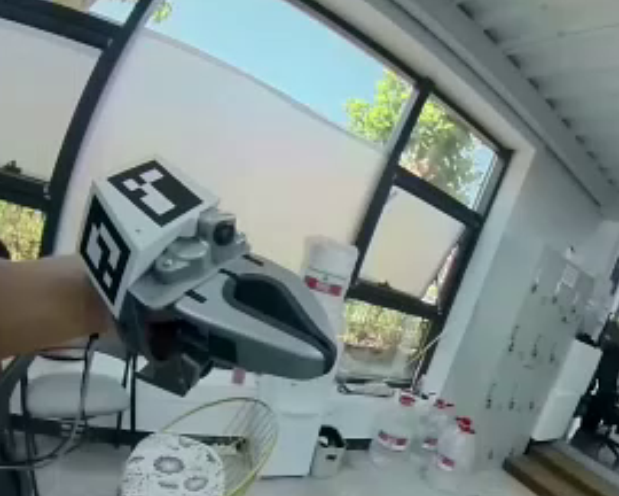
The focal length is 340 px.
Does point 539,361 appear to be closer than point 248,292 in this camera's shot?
No

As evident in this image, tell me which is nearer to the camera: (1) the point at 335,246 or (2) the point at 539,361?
(1) the point at 335,246

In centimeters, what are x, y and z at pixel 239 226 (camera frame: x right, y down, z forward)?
(-44.9, -14.1, 245.4)

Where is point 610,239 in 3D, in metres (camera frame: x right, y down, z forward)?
(3.395, -0.269, 3.053)

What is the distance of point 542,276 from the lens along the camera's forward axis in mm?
2185

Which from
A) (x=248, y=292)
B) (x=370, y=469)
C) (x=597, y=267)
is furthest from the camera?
(x=597, y=267)

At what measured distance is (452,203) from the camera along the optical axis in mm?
2761

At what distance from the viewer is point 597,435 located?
2697mm

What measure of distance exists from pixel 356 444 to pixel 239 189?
197.4cm

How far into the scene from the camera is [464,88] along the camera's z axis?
2.320m

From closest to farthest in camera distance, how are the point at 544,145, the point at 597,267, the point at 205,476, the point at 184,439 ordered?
the point at 205,476 → the point at 184,439 → the point at 544,145 → the point at 597,267

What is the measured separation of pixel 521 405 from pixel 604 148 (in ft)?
8.128

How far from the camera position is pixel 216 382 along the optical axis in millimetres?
2187

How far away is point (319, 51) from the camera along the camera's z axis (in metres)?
2.415

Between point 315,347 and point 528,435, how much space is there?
3324 mm

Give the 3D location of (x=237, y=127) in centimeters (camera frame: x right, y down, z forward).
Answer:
(-47.6, -74.7, 237.8)

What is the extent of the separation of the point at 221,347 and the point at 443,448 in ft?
7.991

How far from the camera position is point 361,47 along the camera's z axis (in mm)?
2424

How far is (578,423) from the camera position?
2.865m

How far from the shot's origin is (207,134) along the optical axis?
2344 mm

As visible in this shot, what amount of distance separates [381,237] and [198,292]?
98.52 inches

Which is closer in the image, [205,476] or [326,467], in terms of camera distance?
[205,476]

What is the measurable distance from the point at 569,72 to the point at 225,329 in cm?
270.4
